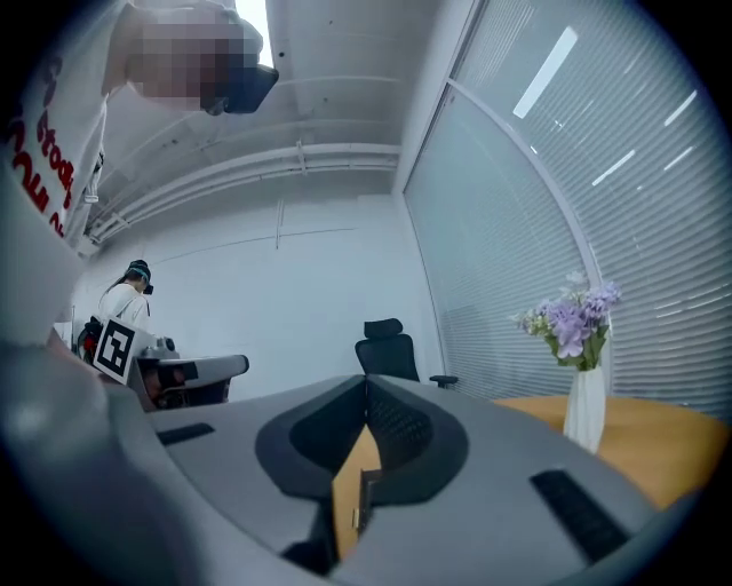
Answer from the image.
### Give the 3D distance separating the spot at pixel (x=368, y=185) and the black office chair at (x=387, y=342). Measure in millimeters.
1619 millimeters

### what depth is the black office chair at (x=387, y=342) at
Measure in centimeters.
129.6 centimeters

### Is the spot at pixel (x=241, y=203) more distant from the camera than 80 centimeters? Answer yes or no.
yes

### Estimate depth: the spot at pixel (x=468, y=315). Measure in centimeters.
89.1 centimeters

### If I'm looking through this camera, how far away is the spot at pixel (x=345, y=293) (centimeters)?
142.3 centimeters

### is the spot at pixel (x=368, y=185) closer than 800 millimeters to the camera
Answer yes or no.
no

